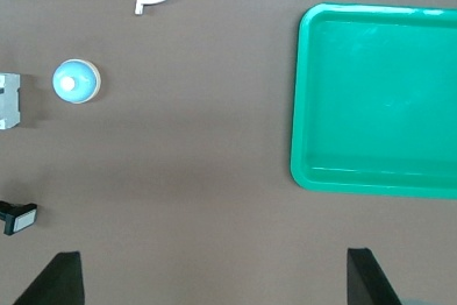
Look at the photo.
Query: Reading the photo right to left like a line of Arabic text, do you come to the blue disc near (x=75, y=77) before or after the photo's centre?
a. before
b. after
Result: b
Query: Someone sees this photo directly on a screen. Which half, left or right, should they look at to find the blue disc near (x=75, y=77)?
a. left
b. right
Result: a
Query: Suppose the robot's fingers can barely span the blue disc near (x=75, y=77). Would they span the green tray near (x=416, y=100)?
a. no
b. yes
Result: a
